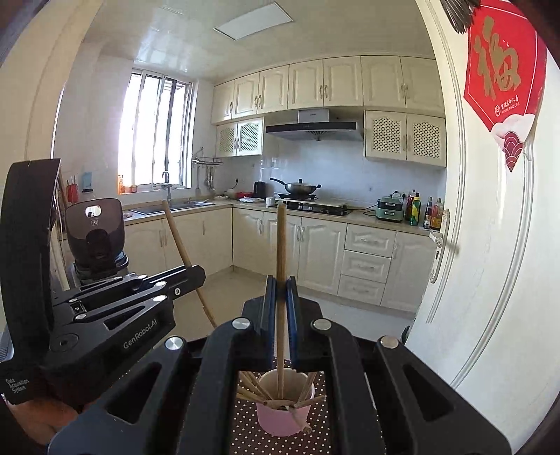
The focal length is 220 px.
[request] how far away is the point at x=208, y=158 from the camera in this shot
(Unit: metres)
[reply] 2.47 m
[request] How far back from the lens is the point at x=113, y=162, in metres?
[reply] 1.46 m
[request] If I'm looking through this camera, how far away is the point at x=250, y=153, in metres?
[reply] 2.30 m
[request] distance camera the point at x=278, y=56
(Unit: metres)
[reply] 1.63 m
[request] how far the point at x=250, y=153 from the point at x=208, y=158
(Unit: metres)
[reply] 0.58 m
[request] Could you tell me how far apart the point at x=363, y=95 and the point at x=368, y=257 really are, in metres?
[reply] 1.37 m
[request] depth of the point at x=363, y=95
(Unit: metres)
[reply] 1.49 m
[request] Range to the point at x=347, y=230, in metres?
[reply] 1.66 m
